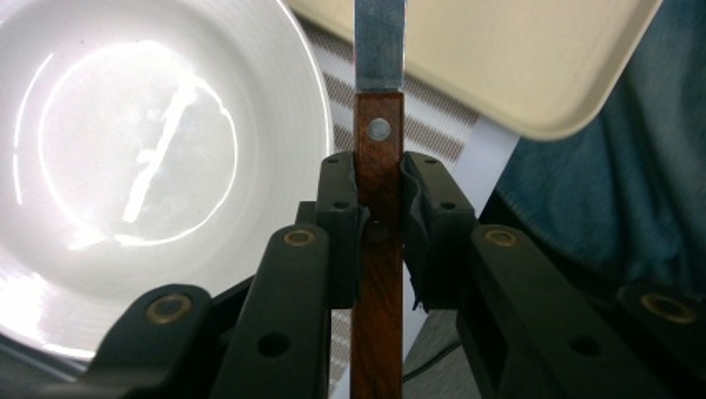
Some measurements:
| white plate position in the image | <149, 167> |
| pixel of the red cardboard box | Red cardboard box not found. |
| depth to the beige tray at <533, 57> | 20 centimeters. |
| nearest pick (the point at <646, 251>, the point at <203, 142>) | The point at <203, 142>. |
